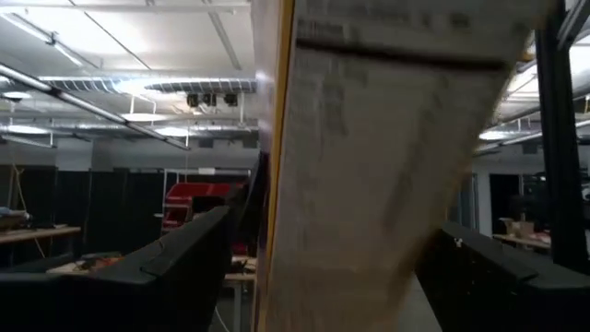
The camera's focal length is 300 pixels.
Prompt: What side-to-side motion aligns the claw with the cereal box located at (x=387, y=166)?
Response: 1.2 cm right

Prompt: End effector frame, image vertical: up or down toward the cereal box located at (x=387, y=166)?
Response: Up

